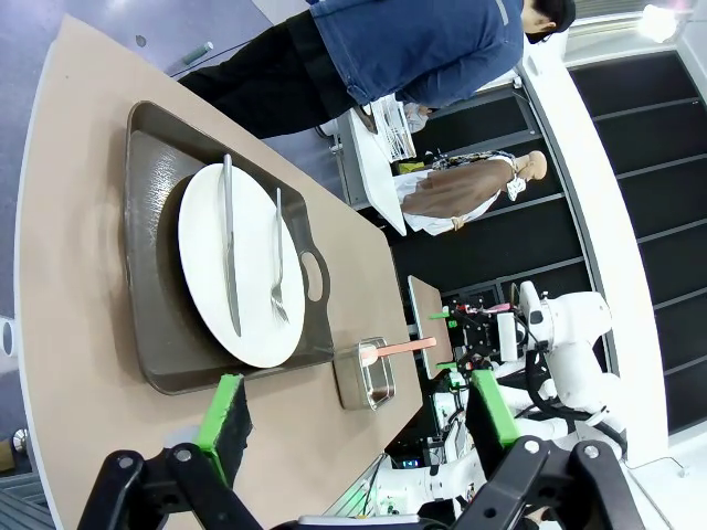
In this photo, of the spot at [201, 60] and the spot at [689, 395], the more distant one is the spot at [689, 395].
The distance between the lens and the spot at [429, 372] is 2.1 meters.
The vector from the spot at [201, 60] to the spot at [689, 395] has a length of 5.4 meters.
